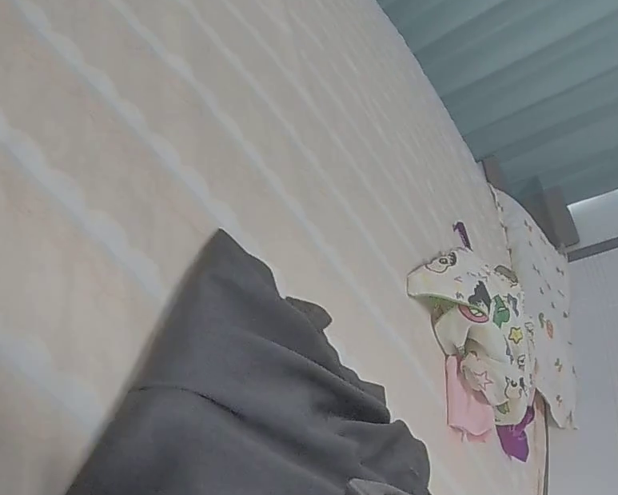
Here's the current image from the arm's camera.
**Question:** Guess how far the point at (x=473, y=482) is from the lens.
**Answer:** 57.6 cm

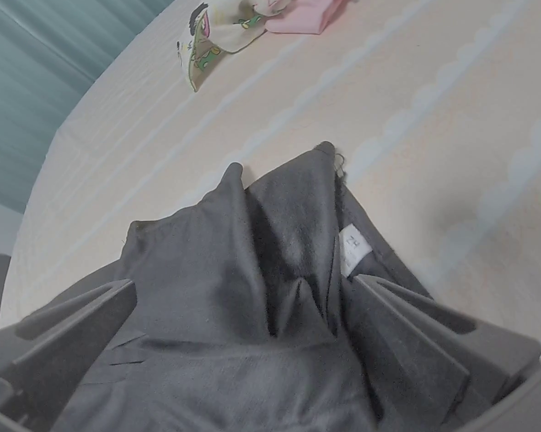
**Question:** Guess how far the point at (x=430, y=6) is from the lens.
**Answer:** 14.5 cm

